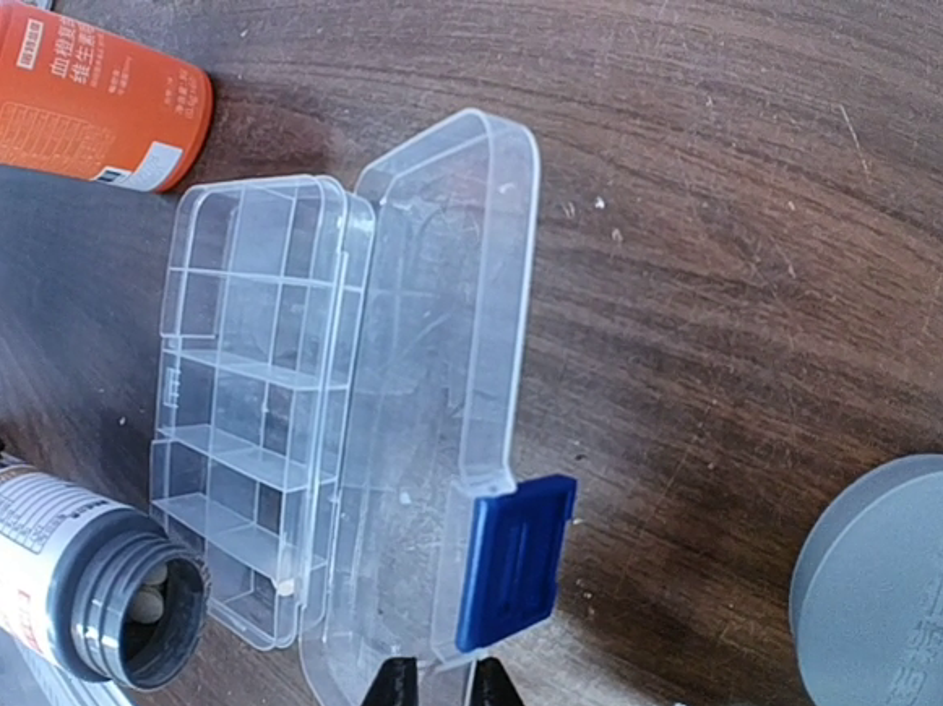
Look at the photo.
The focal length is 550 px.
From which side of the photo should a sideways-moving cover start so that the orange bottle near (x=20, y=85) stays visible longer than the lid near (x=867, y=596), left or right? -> right
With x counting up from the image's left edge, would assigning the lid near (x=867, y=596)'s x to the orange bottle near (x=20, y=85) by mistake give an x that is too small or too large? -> too large
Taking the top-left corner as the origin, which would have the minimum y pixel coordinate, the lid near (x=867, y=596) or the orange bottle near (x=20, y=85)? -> the orange bottle
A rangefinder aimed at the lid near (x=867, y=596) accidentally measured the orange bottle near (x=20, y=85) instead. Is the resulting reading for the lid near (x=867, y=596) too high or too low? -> too high
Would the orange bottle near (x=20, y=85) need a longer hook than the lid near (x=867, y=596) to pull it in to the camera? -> yes
